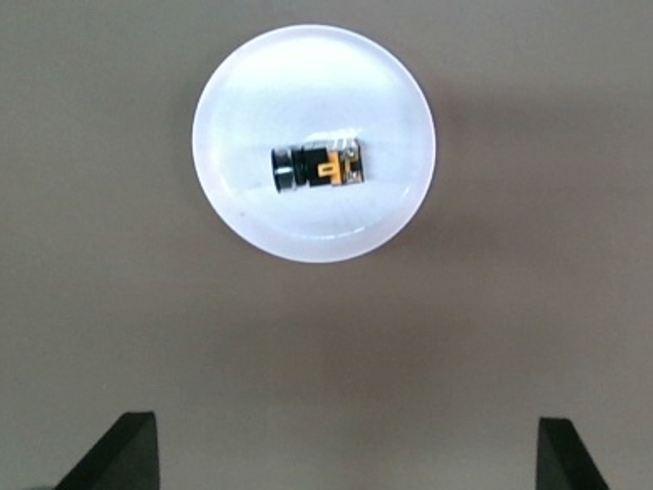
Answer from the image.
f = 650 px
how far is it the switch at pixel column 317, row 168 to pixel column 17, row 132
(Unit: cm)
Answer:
24.4 cm
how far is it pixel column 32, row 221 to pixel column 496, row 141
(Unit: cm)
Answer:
38.4 cm
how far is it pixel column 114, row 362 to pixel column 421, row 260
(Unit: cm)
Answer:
28.6 cm
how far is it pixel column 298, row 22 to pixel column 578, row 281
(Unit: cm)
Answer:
31.1 cm
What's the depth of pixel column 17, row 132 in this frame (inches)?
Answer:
20.9 in
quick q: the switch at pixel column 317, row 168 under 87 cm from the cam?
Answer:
yes
